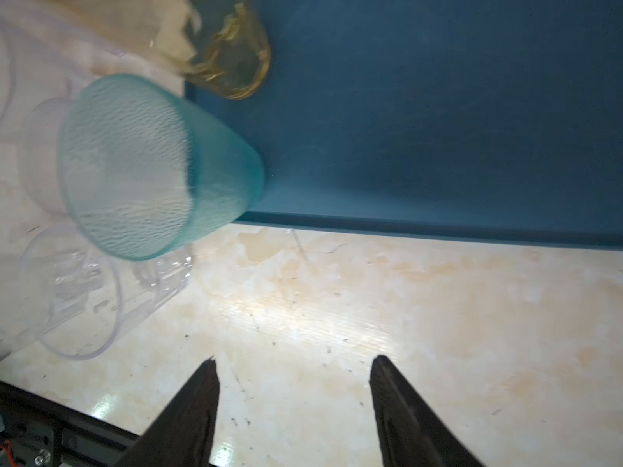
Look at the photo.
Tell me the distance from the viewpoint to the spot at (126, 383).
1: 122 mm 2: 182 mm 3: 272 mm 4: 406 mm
3
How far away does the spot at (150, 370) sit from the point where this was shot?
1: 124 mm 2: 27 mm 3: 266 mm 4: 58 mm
3
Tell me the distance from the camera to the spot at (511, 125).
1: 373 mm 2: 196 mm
2
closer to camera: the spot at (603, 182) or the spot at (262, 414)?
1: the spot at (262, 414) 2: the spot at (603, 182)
2
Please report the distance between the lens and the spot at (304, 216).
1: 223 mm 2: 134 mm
1
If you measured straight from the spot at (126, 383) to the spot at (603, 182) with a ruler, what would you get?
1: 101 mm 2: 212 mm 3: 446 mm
3
